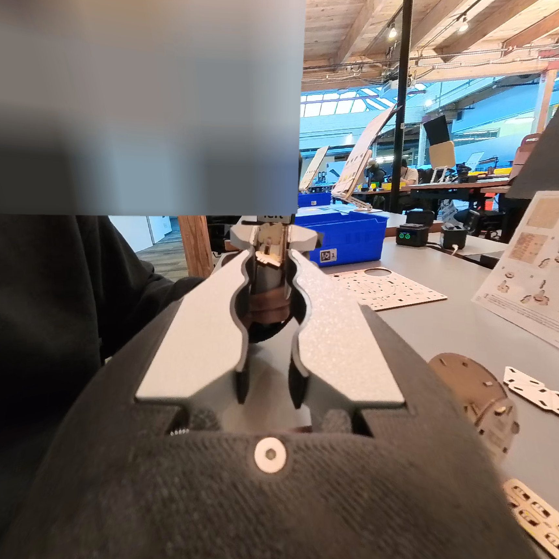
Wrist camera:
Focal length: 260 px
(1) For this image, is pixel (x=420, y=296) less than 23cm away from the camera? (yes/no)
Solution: No.
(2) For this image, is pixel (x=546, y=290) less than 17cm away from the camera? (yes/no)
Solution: No.
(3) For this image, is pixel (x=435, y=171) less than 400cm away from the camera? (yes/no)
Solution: Yes.
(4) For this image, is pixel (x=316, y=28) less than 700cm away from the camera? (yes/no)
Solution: Yes.
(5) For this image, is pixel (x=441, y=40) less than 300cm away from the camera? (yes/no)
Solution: No.
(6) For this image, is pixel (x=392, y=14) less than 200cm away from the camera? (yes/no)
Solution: No.
